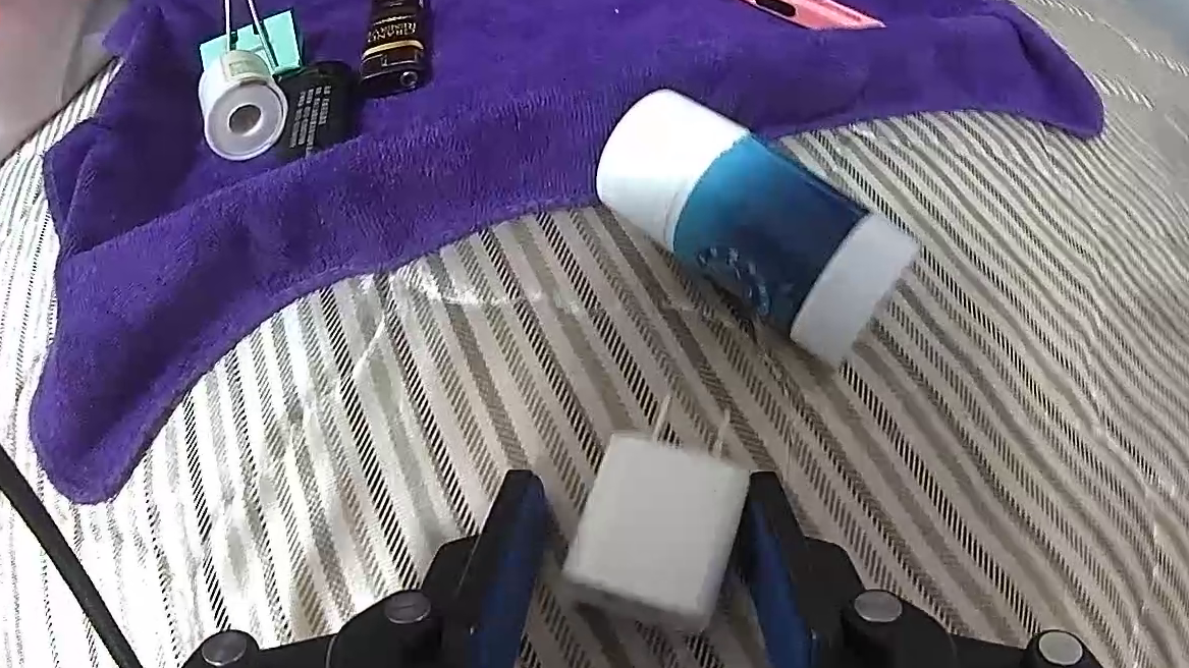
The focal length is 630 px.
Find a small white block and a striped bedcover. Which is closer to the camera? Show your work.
Small white block: at (659, 520), depth ≈ 10.2 cm
Striped bedcover: at (1044, 442), depth ≈ 13.6 cm
Compare the depths: 10.2 < 13.6
Closer to the camera: small white block
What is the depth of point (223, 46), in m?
0.185
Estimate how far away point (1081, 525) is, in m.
0.122
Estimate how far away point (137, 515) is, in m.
0.115
